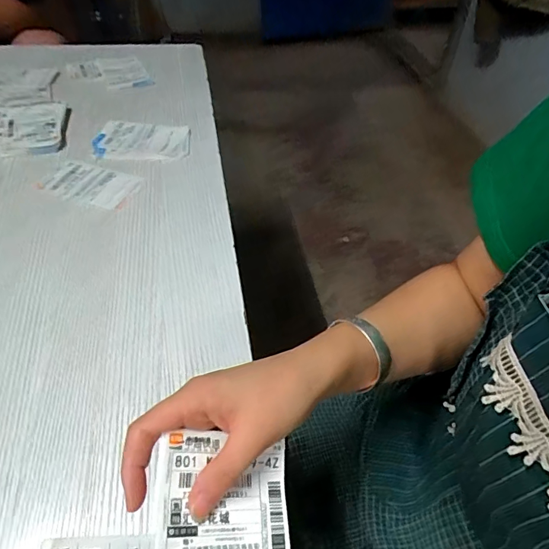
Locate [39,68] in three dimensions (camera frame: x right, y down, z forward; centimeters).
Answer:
(-42.5, -37.2, 78.7)

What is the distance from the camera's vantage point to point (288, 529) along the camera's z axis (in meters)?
0.26

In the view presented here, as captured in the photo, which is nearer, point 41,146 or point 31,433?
point 31,433

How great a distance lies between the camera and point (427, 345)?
1.140 ft

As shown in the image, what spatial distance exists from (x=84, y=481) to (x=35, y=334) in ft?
0.53

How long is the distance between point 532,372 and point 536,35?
6.651ft

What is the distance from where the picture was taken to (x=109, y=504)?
1.064 ft

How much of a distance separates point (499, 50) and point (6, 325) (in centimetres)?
211.3

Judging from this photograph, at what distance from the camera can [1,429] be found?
36.1 cm

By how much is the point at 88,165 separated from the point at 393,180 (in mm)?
1435

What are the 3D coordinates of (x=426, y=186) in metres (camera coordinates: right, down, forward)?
(0.645, -0.374, 1.850)

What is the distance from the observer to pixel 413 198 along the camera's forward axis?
1.79 metres

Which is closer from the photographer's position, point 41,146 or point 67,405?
point 67,405

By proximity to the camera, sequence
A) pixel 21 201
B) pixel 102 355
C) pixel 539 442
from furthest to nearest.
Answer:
pixel 21 201
pixel 102 355
pixel 539 442

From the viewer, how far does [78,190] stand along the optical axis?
1.886 ft

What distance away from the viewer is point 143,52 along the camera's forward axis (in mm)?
871

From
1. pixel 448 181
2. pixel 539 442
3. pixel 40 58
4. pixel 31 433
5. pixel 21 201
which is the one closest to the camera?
pixel 539 442

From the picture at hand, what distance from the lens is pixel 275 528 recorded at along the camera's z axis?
256mm

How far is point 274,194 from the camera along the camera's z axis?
5.507ft

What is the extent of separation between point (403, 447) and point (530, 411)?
206mm

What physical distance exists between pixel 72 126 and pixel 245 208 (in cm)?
102.6

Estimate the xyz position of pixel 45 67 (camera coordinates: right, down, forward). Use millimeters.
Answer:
(-414, -376, 790)

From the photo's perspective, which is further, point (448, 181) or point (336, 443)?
point (448, 181)
